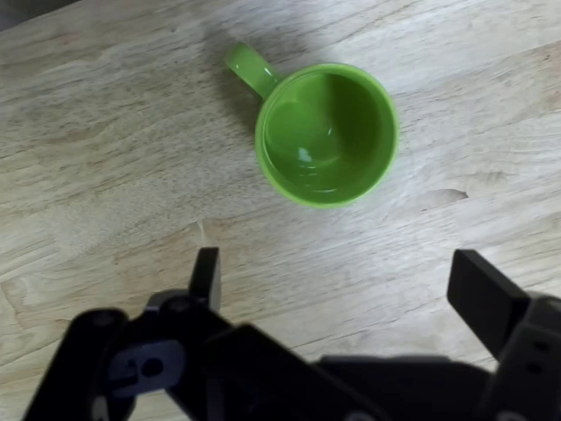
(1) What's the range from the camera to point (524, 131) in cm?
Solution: 35.8 centimeters
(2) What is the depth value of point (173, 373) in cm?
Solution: 11.5 centimeters
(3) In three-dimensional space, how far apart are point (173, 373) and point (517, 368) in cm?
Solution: 8.2 centimeters
